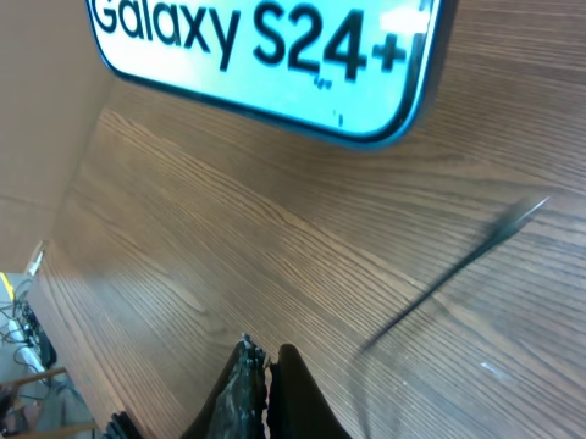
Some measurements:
* **the point at 125,167 depth value:** 66.6 centimeters
* **deeper object, the point at 419,339 vs the point at 536,348:** The point at 419,339
* **sensor-to-point at 491,218 distance:** 33.7 centimeters
* **point-to-point distance the point at 205,359–the point at 187,265:** 12.6 centimeters
* **range to the point at 205,359:** 48.5 centimeters
* **distance between the point at 419,339 and the point at 125,167:** 54.4 centimeters
* **the point at 507,405 depth (from camera):** 30.7 centimeters
* **3D dist the point at 507,405 to the point at 536,348:** 4.9 centimeters
